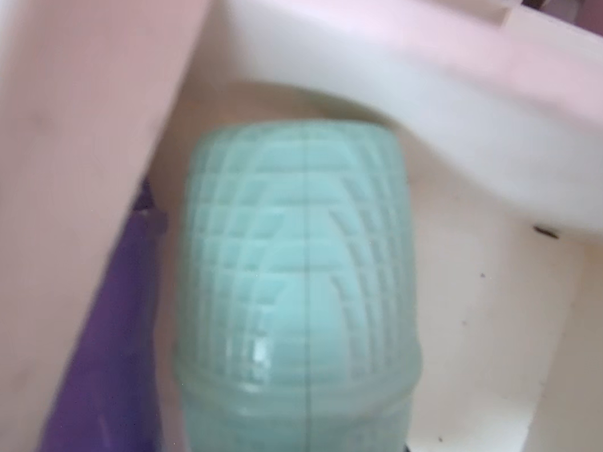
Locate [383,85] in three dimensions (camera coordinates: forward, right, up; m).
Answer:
(0.049, 0.010, 0.016)

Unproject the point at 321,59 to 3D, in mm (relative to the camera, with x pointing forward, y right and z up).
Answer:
(49, 2, 19)

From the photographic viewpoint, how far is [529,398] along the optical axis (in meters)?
0.11

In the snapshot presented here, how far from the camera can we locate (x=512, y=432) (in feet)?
0.35

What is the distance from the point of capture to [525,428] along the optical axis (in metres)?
0.11

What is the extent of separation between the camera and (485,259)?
4.13 inches

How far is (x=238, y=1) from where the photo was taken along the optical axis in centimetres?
4.2

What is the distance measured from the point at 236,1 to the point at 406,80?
0.069 ft

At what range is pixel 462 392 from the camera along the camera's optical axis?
107 millimetres

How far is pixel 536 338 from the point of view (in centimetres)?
10.6

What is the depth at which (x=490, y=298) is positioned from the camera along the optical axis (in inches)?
4.16

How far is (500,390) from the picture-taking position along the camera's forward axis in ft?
0.35

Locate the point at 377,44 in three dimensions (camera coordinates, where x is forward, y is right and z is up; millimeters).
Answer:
(41, 8, 18)
